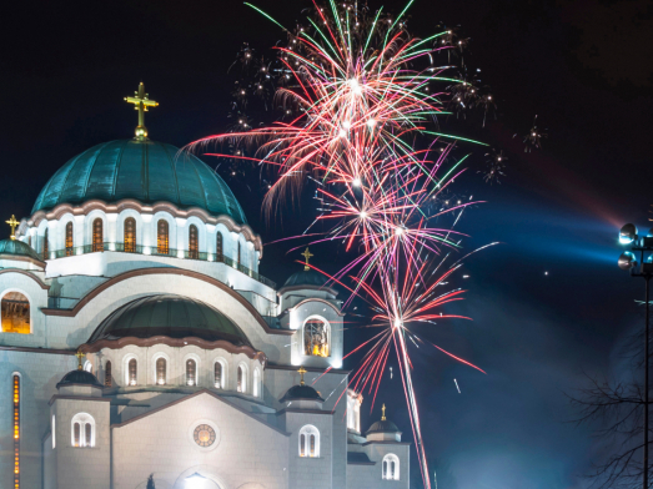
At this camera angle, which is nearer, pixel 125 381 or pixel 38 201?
pixel 125 381

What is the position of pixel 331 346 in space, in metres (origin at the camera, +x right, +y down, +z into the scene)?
(0.28, 5.49, 57.10)

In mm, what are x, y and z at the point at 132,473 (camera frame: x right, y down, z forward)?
(-8403, 9974, 46520)

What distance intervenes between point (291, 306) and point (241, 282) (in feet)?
9.85

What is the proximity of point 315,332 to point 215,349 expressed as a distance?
27.8 ft

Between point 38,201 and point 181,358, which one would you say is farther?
point 38,201

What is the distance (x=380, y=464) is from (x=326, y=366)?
5925 mm

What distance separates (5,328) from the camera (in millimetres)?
50103

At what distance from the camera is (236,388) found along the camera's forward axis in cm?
5083

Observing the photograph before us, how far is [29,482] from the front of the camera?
4750 centimetres

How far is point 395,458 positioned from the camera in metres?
56.7

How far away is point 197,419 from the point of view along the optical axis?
1885 inches

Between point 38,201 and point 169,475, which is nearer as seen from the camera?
point 169,475

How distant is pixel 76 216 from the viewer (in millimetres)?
54873

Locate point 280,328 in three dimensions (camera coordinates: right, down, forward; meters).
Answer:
(-2.41, 4.43, 55.80)

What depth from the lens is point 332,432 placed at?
52228 millimetres

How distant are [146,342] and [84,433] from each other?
498 cm

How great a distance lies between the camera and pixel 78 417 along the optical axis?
152 ft

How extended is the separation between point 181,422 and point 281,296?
41.2 ft

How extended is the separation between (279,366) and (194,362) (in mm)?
6260

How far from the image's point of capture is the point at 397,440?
57389mm
